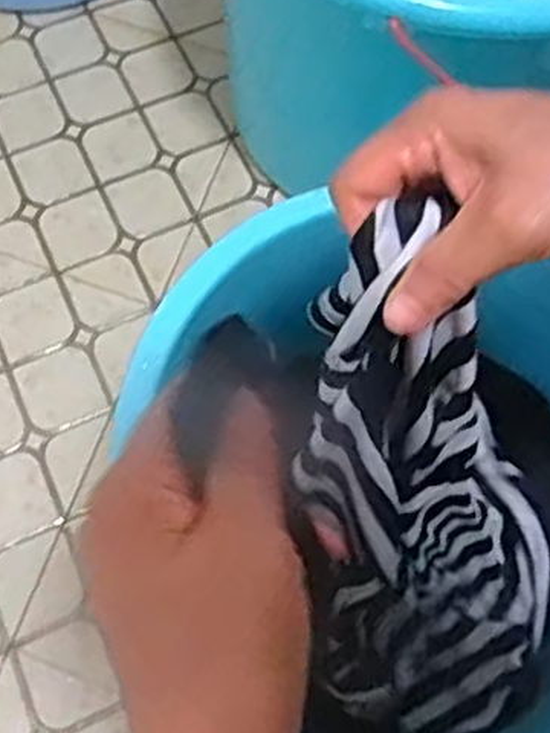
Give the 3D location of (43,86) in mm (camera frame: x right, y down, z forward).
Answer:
(-239, -290, 908)

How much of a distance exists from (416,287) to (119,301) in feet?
1.78

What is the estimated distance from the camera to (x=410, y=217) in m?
0.34

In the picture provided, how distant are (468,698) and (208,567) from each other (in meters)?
0.41

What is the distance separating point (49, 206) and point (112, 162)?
0.256 feet

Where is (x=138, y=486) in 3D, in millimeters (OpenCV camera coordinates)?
(-39, 33, 268)

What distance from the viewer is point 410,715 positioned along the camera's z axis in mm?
607

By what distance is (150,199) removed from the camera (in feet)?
2.88

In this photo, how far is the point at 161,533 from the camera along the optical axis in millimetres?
260

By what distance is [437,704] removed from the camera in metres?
0.61

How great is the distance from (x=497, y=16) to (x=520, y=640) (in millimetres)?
380

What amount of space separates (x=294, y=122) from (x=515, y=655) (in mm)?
448

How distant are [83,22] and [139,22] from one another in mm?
62

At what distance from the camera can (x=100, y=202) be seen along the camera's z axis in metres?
0.87

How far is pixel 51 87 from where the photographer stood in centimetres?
90.8

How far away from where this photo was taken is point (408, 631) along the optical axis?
1.860 feet

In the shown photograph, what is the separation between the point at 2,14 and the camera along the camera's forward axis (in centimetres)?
93.4

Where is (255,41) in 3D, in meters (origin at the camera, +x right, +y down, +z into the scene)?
(-0.016, -0.277, 0.754)
